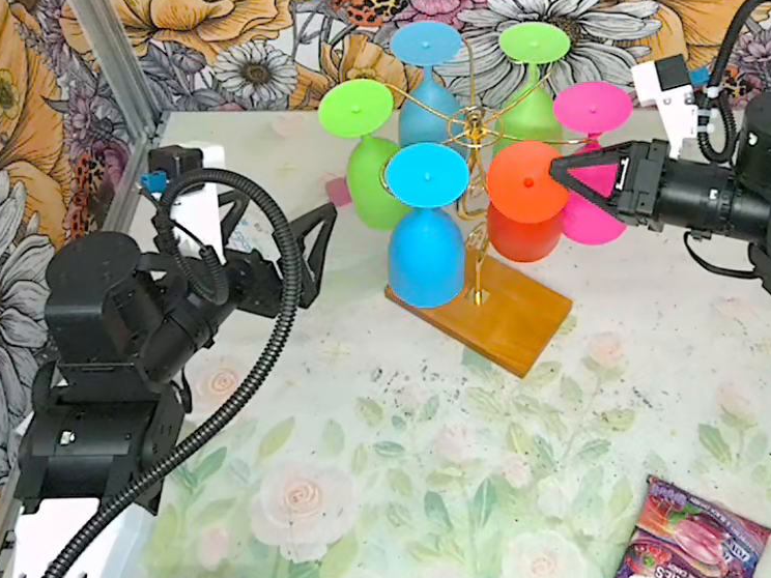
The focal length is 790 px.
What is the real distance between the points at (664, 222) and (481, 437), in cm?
38.6
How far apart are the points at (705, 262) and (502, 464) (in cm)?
38.9
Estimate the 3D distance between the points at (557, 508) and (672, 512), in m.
0.123
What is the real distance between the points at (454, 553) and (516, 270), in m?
0.356
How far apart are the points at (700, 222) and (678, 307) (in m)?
0.414
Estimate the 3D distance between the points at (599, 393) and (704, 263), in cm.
36.0
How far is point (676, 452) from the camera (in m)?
0.904
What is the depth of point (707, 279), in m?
0.639
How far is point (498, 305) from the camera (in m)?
1.039
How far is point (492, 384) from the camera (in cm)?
95.2
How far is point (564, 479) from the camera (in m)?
0.881
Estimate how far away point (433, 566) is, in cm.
81.8
